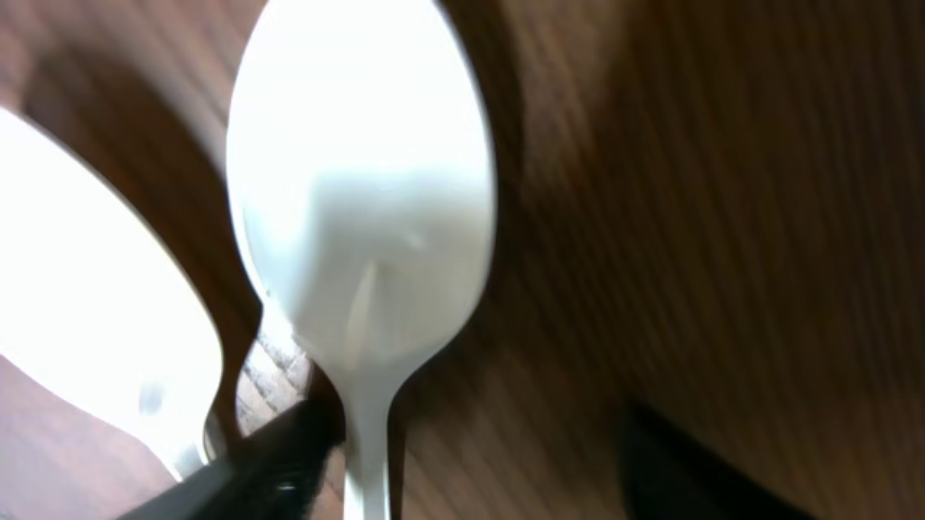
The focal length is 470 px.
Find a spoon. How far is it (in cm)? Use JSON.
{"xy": [362, 161], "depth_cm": 6.6}
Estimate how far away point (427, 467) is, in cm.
10.1
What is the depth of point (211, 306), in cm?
8.5
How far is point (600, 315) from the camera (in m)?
0.086
